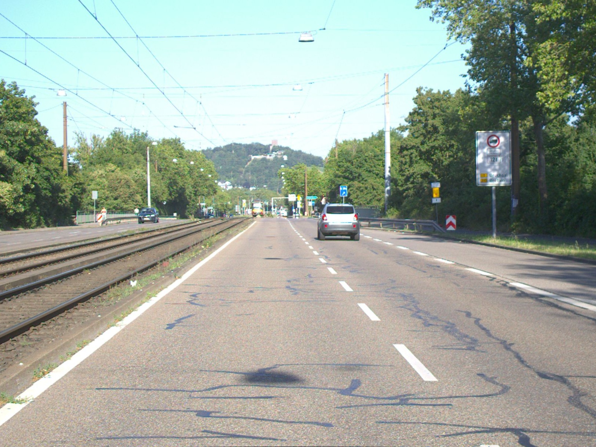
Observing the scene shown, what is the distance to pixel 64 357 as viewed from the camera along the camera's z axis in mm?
12197

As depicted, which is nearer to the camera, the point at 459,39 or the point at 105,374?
the point at 105,374

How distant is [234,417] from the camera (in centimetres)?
932

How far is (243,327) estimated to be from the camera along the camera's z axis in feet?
53.5

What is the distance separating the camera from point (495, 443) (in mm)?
8361

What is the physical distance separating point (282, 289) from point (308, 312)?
17.3 ft

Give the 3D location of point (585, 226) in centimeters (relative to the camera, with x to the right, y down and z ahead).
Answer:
(1336, 15, 5932)

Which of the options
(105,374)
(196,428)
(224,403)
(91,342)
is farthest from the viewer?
(91,342)

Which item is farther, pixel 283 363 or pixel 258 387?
pixel 283 363

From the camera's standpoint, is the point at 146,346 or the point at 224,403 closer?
the point at 224,403

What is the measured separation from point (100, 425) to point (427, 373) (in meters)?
3.96

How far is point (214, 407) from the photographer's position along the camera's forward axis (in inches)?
387

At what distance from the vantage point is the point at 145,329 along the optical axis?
52.5 ft

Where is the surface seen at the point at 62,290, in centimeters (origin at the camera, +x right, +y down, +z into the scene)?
(-470, 133, 2547)

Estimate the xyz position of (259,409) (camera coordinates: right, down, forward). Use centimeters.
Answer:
(-29, 140, 971)

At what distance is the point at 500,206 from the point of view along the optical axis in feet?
245

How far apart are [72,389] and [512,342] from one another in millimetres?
5932

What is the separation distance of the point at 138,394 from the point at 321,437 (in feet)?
7.72

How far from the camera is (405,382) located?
37.0ft

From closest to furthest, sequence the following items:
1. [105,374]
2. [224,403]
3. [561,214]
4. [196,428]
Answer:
[196,428] < [224,403] < [105,374] < [561,214]

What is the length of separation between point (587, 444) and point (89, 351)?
21.4 feet

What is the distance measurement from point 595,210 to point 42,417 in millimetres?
51516

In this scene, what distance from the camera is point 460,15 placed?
66.3m
